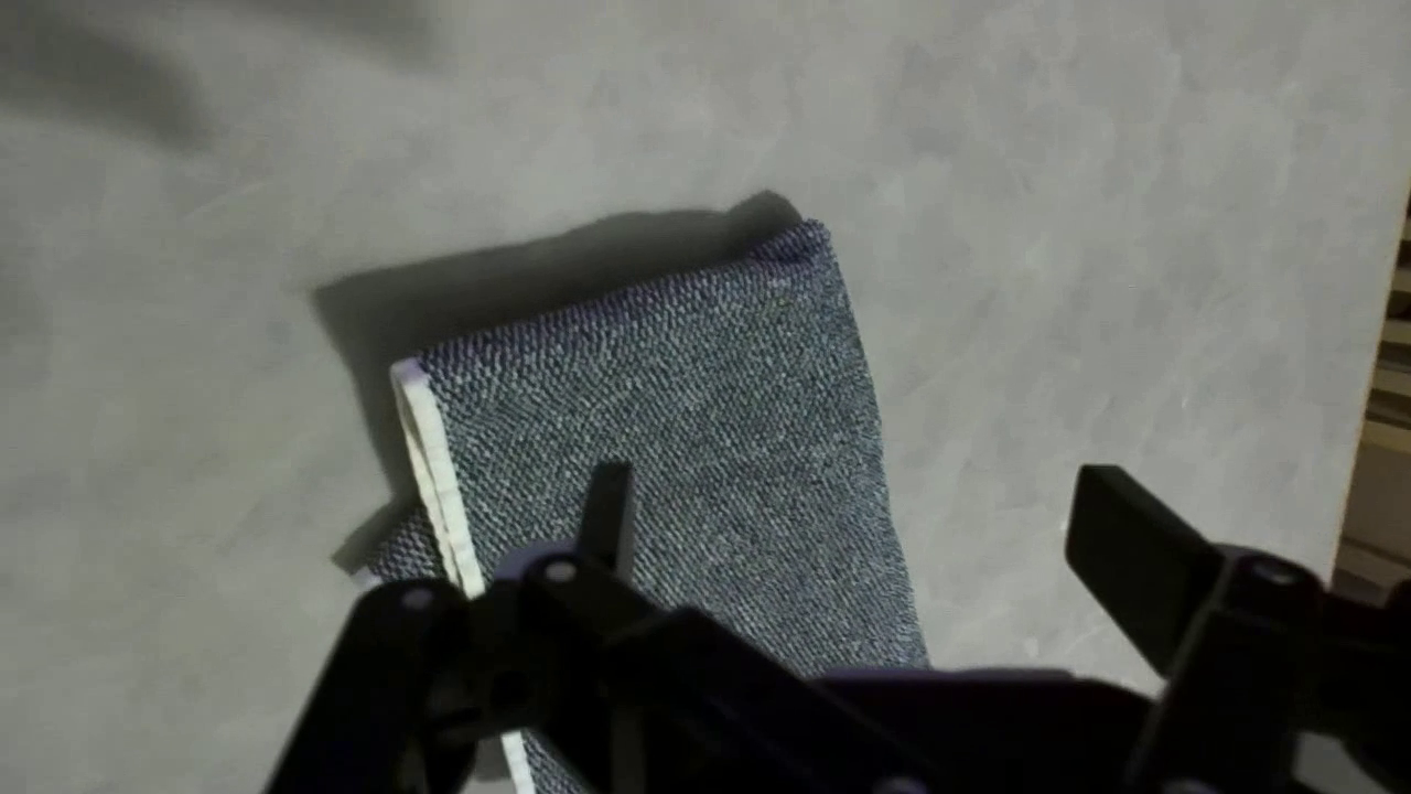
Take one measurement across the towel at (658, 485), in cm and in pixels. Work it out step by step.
True span ≈ 21.3 cm
Endpoints: (387, 539), (881, 441)
Span in pixels = √((881 − 387)² + (539 − 441)²) = 504 px
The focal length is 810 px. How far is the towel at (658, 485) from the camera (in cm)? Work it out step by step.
Distance = focal length × true span / span in pixels = 810 × 21.3 / 504 = 34.2 cm
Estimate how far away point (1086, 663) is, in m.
0.586
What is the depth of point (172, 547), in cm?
27.9
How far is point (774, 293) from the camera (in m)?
0.330
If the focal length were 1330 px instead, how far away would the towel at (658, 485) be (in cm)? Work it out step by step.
Distance = focal length × true span / span in pixels = 1330 × 21.3 / 504 = 56.2 cm
